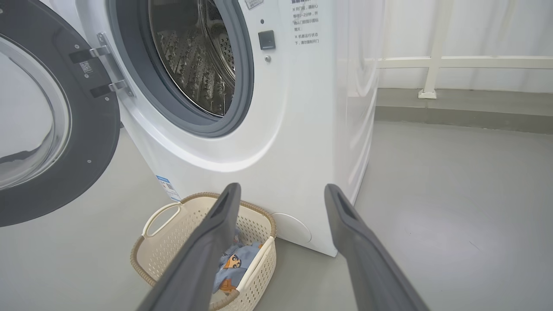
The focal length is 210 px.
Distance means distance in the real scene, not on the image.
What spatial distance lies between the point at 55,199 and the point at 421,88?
1419 millimetres

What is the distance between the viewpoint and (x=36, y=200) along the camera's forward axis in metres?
0.440

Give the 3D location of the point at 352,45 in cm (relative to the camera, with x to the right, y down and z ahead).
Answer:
(10.4, -17.2, 28.3)

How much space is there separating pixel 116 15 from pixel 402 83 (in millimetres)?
1159

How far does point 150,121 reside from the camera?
0.544 meters

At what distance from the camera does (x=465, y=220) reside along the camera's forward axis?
1.744ft

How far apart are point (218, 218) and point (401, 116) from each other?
110.4 centimetres

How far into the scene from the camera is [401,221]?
0.566 metres

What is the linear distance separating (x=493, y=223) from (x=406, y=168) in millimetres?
278

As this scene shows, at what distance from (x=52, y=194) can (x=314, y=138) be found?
58.6 cm

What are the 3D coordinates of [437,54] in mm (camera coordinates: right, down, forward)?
(689, -500, 869)

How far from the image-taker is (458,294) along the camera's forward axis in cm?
40.7

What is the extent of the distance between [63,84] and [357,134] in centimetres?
61.5

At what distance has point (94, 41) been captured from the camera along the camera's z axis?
44.6 centimetres

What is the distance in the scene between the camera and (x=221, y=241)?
0.083 m

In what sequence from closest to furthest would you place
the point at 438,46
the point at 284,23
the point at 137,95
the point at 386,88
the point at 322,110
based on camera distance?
the point at 284,23 < the point at 322,110 < the point at 137,95 < the point at 438,46 < the point at 386,88

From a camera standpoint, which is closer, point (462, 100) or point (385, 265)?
point (385, 265)

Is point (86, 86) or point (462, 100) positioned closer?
point (86, 86)

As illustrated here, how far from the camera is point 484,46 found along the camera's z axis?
80.7 cm

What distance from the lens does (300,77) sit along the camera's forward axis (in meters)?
0.274

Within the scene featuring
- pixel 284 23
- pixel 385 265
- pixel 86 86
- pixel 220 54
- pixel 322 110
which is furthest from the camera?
pixel 220 54

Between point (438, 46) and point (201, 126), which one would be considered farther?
point (438, 46)

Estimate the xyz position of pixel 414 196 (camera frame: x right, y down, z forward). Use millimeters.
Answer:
(415, 73, 625)
